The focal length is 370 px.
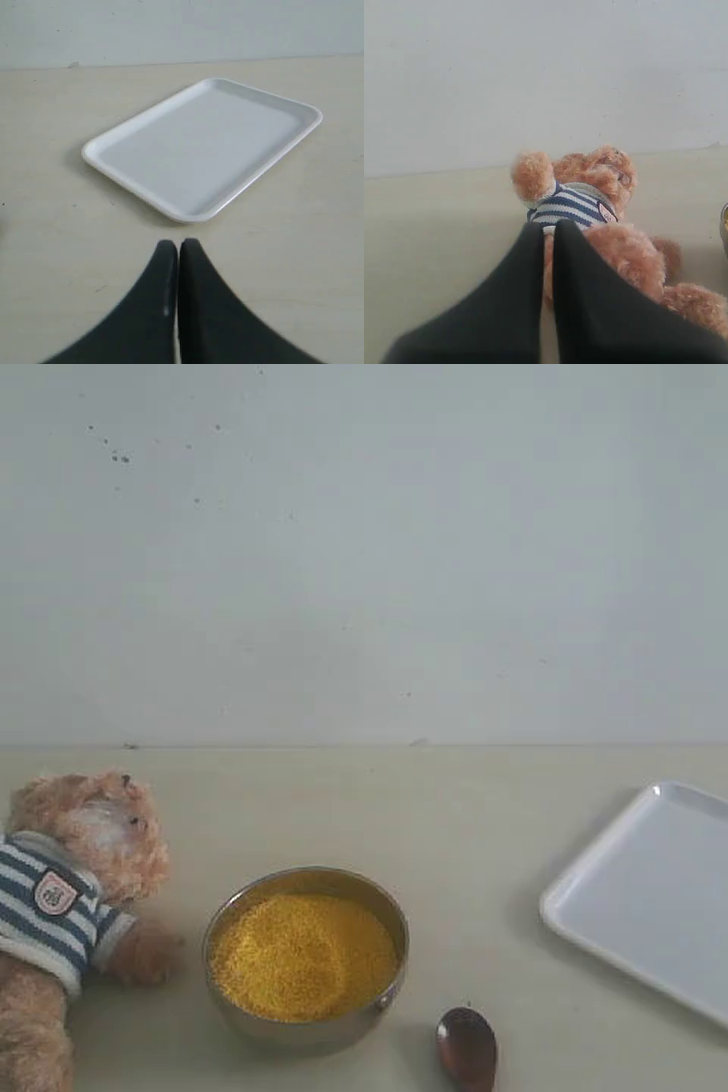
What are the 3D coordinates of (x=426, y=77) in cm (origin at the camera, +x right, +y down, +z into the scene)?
(-20.6, -18.0, 64.0)

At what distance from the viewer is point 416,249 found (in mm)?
504

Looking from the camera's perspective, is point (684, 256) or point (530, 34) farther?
point (530, 34)

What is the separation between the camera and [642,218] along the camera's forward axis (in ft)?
1.741

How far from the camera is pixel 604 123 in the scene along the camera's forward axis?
0.717 m

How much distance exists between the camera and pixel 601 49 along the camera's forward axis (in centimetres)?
64.7

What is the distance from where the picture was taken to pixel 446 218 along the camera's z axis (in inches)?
22.30

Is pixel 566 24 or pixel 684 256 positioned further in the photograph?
pixel 566 24

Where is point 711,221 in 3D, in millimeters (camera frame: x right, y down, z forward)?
(225, 54, 511)

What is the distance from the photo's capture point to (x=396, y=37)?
0.605 m

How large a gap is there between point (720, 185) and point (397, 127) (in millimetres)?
564

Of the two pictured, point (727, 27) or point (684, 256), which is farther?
point (727, 27)

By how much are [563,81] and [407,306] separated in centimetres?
44.5

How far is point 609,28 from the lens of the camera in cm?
63.0

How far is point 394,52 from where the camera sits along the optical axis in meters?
0.616

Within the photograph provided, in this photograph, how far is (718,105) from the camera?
0.724 meters

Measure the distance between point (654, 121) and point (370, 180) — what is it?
1.825 feet

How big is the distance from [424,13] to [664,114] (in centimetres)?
46.3

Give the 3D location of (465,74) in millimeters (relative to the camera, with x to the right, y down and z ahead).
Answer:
(-139, -187, 645)

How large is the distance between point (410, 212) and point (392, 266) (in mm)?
134

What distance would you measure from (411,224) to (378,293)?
0.468 ft
